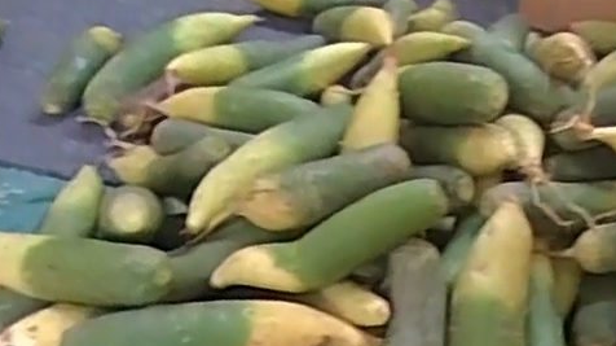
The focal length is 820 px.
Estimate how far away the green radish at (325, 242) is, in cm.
72.5
